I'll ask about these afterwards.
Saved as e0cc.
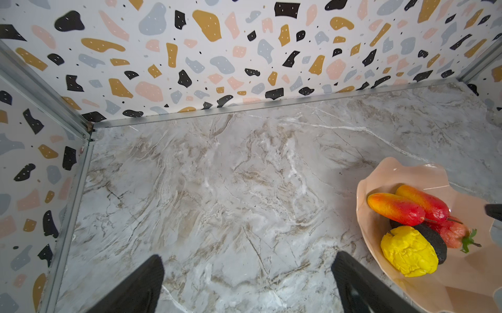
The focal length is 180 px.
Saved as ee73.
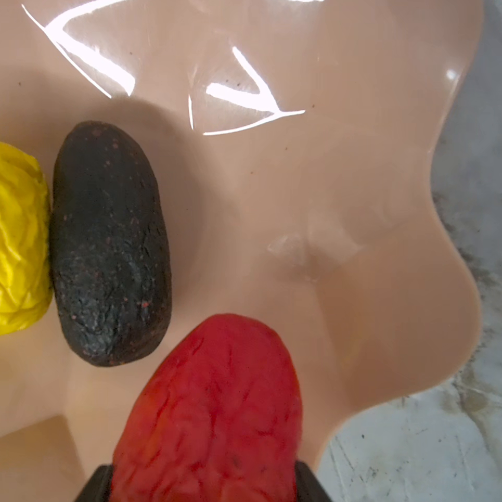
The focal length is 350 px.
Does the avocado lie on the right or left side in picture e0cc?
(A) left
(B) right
B
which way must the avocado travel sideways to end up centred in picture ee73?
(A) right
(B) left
A
